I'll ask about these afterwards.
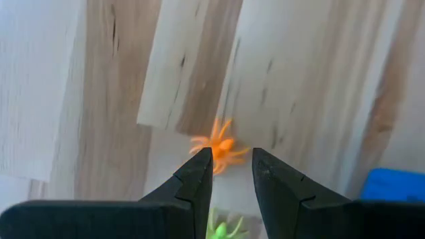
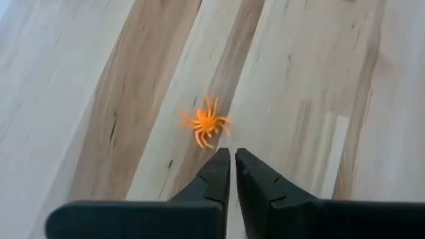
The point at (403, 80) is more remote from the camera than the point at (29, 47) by thirty millimetres.
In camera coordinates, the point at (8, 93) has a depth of one hundred thirty-three millimetres.
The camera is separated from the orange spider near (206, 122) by one hundred forty-four millimetres.
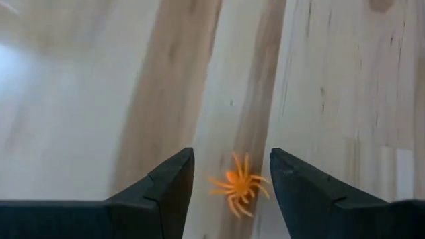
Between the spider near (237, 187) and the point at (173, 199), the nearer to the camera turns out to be the point at (173, 199).
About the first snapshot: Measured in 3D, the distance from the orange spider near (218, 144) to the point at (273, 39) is sixty-seven millimetres.
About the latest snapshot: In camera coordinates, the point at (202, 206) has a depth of one hundred twenty-five millimetres.
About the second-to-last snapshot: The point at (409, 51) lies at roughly one hundred seventy-two millimetres from the camera.
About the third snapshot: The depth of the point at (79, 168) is one hundred thirty-one millimetres.
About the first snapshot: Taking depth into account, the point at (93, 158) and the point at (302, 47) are one hundred thirty-seven millimetres apart.
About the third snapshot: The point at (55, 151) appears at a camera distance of one hundred thirty-three millimetres.
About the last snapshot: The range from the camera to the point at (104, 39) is one hundred forty-nine millimetres.
